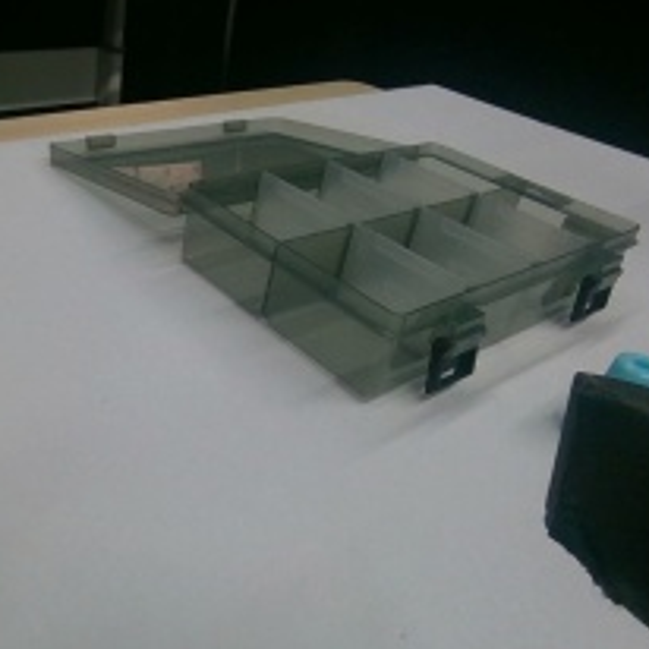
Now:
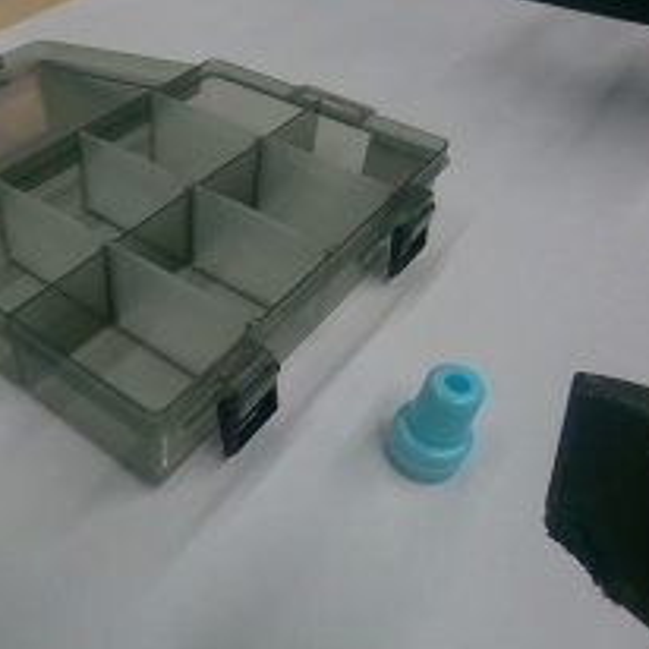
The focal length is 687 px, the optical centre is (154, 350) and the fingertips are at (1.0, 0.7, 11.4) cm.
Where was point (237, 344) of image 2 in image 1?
[459, 296]
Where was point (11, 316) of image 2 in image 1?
[283, 244]
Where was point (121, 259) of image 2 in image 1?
[361, 235]
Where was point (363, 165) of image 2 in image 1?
[561, 226]
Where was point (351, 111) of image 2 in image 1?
[550, 199]
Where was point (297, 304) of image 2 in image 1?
[504, 291]
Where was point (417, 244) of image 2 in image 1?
[599, 301]
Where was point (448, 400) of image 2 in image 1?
[635, 374]
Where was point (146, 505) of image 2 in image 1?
[354, 412]
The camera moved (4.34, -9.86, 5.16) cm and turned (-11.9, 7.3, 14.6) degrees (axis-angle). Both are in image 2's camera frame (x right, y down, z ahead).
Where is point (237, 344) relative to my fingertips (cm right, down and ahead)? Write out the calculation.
Same point in image 1: (459, 296)
Lens distortion: small
With the camera's turn undone = (459, 296) rotated by (11.9, -7.3, -14.6) degrees = (331, 89)
Disparity in y = 89 - 344 = -255 px
Pixels from centre = 89 - 350 = -261 px
Depth = (focal length * move down - pixels from centre * move ahead) / disparity = (687 * (-9.86) - (-261) * 5.16) / (-255) = (-6773.82 - (-1346.76)) / (-255) = -5427.06 / (-255) = 21.3 cm
Right of the camera = (x - centre x) * depth / focal length = (237 - 154) * 21.3 / 687 = 2.6 cm
Down from the camera = (y - centre y) * depth / focal length = (344 - 350) * 21.3 / 687 = -0.2 cm
Offset = (right, down, depth) - fingertips = (2.6, -0.2, 21.3) - (1.0, 0.7, 11.4) = (1.6, -0.9, 9.9) cm
Between the fingers? no
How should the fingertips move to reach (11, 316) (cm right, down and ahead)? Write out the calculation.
Same point in image 1: (283, 244)
Lens distortion: small
With the camera's turn undone = (283, 244) rotated by (11.9, -7.3, -14.6) degrees = (149, 75)
Disparity in y = 75 - 316 = -241 px
Pixels from centre = 75 - 350 = -275 px
Depth = (focal length * move down - pixels from centre * move ahead) / disparity = (687 * (-9.86) - (-275) * 5.16) / (-241) = (-6773.82 - (-1419)) / (-241) = -5354.82 / (-241) = 22.2 cm
Right of the camera = (x - centre x) * depth / focal length = (11 - 154) * 22.2 / 687 = -4.6 cm
Down from the camera = (y - centre y) * depth / focal length = (316 - 350) * 22.2 / 687 = -1.1 cm
Offset = (right, down, depth) - fingertips = (-4.6, -1.1, 22.2) - (1.0, 0.7, 11.4) = (-5.6, -1.8, 10.8) cm
Between the fingers? no
